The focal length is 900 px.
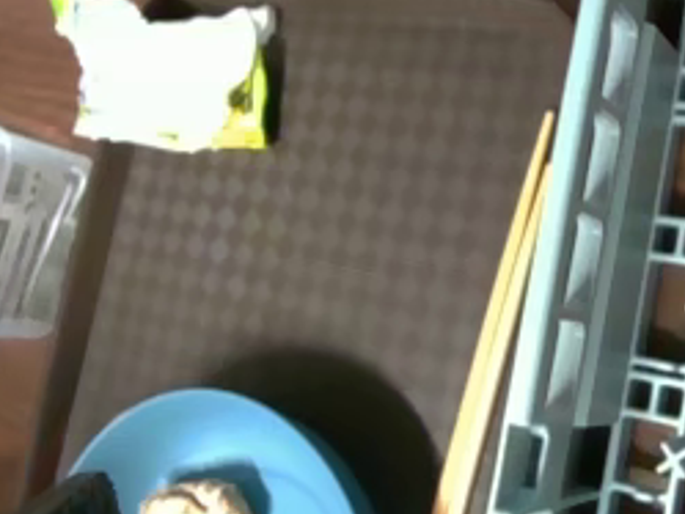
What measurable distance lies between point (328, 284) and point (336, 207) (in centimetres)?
4.0

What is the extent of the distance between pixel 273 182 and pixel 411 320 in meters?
0.117

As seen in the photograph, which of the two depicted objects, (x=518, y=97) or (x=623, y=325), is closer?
(x=623, y=325)

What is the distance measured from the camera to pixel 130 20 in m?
0.539

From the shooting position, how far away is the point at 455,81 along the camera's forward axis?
1.465 feet

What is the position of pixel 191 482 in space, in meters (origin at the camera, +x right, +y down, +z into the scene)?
(-0.073, 0.114, 0.487)

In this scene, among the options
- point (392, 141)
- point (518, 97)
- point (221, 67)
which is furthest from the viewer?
point (221, 67)

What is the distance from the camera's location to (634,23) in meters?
0.327

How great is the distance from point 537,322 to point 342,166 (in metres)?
0.203

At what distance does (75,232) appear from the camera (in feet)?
1.885

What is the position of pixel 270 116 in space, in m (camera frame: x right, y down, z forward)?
(-0.037, -0.078, 0.513)

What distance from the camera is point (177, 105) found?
0.517 m

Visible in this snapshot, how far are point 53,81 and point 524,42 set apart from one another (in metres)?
0.335

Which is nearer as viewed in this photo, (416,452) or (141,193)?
(416,452)

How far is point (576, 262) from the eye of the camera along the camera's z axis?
333mm

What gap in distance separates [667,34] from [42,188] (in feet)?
1.185

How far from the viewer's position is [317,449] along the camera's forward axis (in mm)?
414

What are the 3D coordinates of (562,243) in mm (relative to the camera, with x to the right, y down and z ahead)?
(76, -5, 302)

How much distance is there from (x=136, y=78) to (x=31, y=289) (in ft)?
0.447

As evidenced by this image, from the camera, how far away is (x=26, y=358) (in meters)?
0.593

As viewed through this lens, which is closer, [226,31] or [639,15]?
[639,15]

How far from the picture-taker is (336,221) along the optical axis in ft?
1.564

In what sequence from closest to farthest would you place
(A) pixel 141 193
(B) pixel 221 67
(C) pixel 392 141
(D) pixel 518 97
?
(D) pixel 518 97
(C) pixel 392 141
(B) pixel 221 67
(A) pixel 141 193
